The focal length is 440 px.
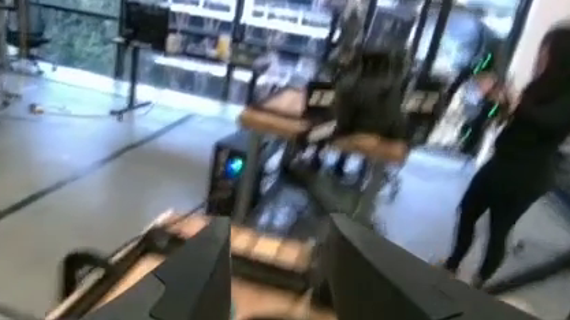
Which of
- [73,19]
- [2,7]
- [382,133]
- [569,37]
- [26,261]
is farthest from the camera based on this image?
[73,19]

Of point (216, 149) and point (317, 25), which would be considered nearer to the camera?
point (216, 149)

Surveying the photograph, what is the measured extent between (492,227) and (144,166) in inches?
97.65

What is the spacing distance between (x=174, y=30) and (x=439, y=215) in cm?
334.5

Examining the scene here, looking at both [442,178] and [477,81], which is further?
[442,178]

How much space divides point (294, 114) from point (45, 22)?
4.317 metres

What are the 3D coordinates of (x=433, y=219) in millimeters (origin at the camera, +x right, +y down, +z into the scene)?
(1164, 470, 3656)

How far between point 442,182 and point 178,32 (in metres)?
3.240

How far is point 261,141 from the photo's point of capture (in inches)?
83.95

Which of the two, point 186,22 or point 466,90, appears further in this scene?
point 186,22

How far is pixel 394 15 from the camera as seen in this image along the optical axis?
14.143 feet

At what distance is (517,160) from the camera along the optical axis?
7.627 feet

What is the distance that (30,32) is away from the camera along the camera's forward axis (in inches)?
200.89

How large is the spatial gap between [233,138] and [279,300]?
231.5cm

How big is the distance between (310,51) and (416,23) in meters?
1.103

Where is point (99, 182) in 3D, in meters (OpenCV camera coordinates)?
(-1.344, 0.163, 3.067)

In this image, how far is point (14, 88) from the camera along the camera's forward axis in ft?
15.906

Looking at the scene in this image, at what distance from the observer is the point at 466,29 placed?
4429 mm

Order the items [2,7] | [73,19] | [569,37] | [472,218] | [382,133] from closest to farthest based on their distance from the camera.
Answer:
1. [382,133]
2. [569,37]
3. [472,218]
4. [2,7]
5. [73,19]

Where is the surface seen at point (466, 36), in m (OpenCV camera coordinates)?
(1.725, -1.189, 4.445)

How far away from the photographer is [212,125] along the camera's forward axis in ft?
16.497

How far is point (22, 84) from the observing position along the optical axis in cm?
506.0

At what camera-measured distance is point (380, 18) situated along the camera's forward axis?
4.284m
